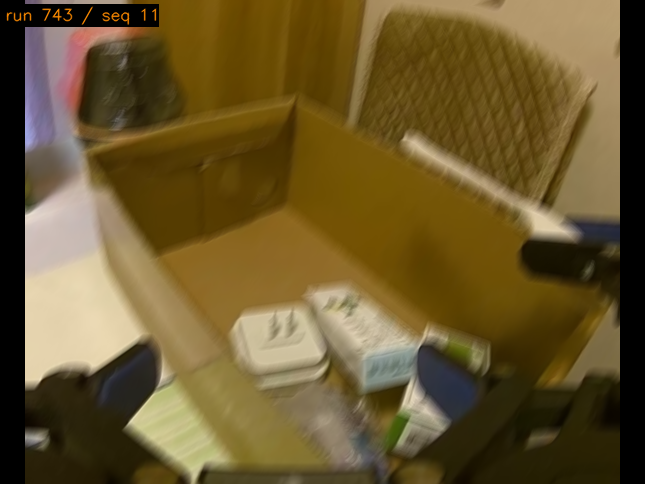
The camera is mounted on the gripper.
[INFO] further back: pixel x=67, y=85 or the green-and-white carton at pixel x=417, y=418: pixel x=67, y=85
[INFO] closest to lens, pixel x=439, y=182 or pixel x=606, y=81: pixel x=439, y=182
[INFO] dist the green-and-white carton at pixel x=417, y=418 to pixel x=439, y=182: 0.178 metres
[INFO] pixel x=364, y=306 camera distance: 0.344 metres
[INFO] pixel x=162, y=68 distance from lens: 0.434 metres
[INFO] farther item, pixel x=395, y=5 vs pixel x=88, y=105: pixel x=395, y=5
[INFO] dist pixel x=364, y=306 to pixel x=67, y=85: 0.412 metres
